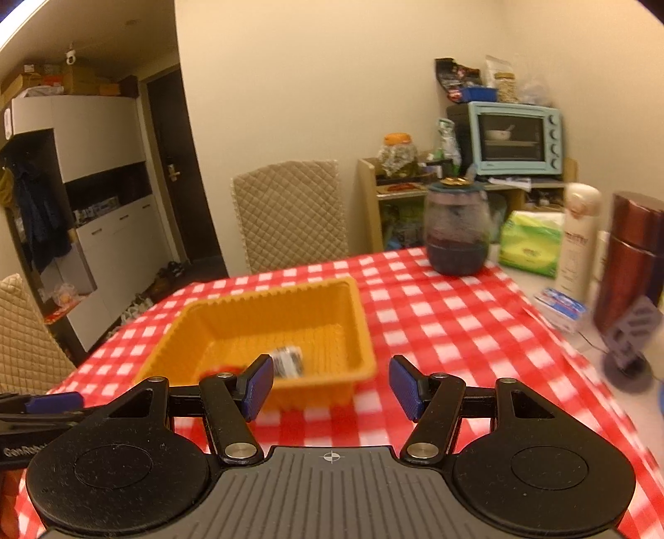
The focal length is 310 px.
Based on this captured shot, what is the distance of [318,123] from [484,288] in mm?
1113

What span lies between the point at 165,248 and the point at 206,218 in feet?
1.777

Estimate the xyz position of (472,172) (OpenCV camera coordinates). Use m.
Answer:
(0.556, -0.448, 1.070)

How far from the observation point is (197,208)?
2993 mm

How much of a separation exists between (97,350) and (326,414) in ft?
1.664

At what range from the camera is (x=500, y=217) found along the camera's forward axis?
114.0 cm

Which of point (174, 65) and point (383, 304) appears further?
point (174, 65)

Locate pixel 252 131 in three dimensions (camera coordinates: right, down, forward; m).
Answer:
(-0.358, -0.714, 1.266)

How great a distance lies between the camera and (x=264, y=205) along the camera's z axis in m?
1.187

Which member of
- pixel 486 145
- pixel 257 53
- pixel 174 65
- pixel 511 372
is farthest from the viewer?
pixel 174 65

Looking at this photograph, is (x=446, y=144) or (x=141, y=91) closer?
(x=446, y=144)

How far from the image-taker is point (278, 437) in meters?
0.297

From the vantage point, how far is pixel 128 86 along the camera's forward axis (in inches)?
82.71

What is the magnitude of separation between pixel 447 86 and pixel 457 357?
1.300 metres

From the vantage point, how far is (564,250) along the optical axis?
390 millimetres

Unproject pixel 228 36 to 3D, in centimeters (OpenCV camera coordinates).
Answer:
(-48.4, -118.3, 104.7)

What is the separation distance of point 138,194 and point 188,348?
2958mm

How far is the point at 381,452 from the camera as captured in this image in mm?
57

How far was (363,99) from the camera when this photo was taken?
3.961 ft

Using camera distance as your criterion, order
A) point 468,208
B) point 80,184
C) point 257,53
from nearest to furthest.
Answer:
point 468,208
point 257,53
point 80,184

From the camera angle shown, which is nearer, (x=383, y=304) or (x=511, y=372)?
(x=511, y=372)

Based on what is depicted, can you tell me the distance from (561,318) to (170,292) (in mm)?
2943

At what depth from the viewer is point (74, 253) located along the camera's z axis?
5.611ft
